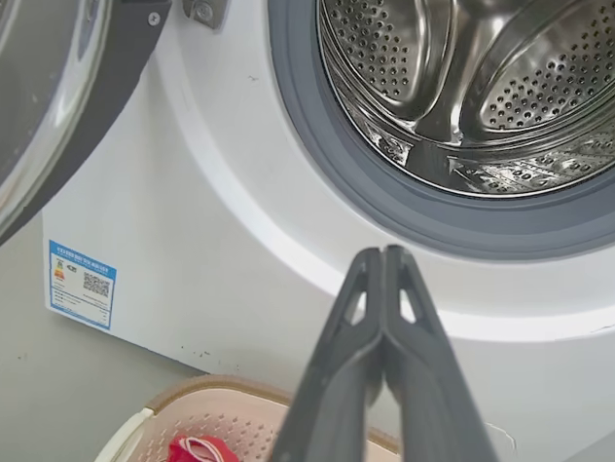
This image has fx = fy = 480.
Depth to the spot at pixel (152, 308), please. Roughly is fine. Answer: around 21 in
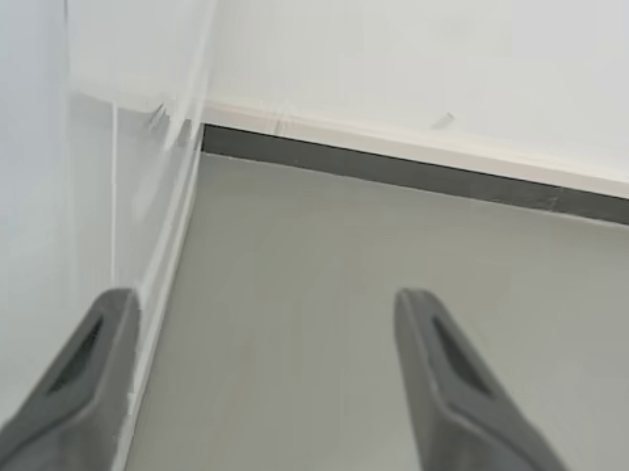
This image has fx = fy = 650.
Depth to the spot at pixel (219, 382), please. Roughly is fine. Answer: around 24 in
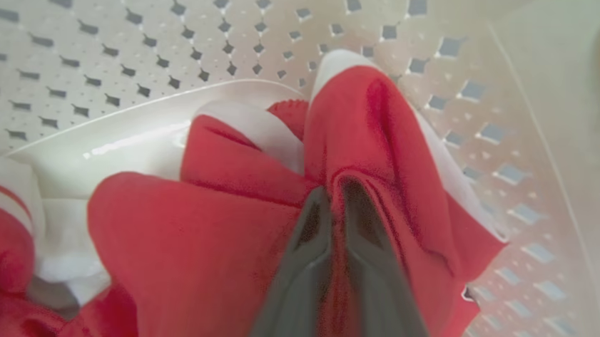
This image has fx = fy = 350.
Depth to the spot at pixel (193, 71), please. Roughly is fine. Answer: around 6 in
